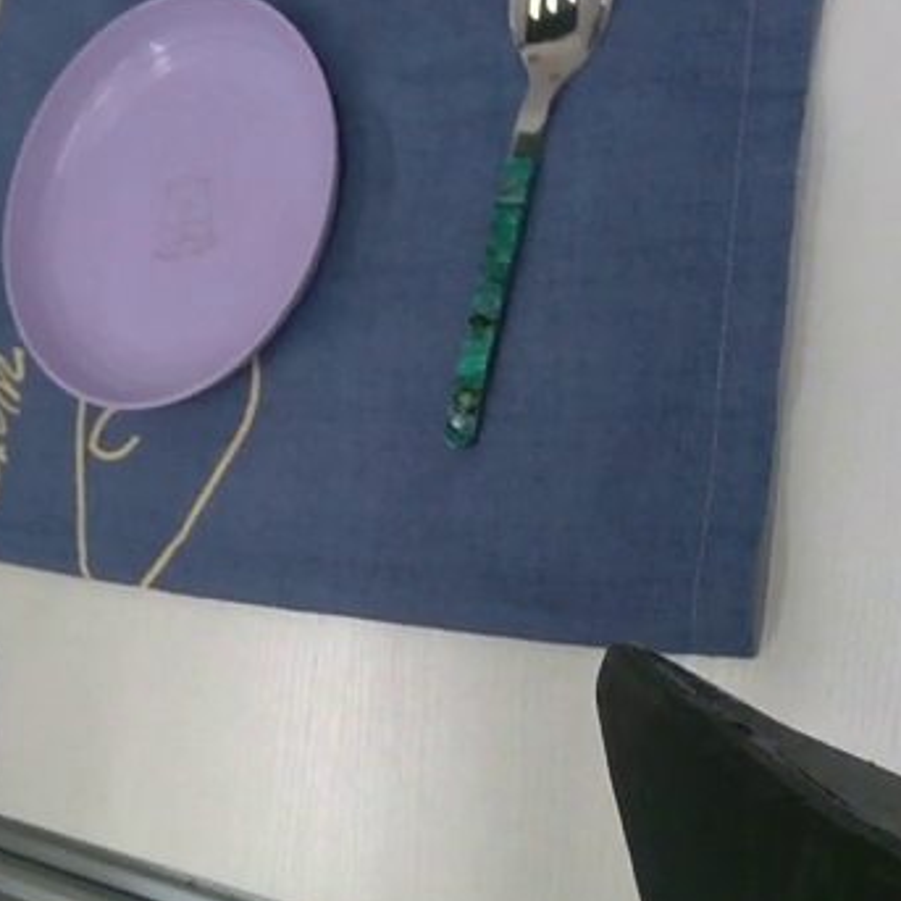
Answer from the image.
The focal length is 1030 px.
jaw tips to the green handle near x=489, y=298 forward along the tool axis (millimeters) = 250
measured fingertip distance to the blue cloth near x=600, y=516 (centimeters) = 25.9
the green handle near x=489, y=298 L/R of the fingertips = right
